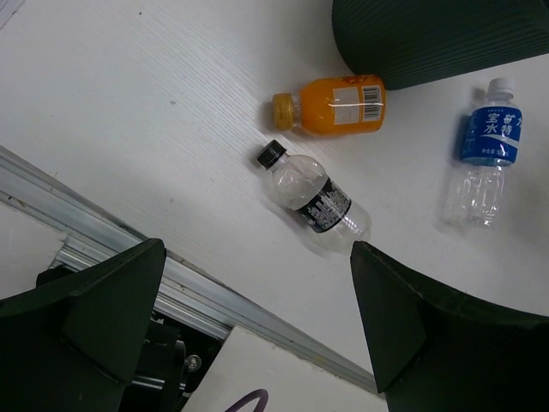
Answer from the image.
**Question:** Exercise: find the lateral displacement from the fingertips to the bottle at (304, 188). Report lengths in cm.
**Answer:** 4.2 centimeters right

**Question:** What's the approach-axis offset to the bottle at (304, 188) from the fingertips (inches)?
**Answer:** 6.4 inches

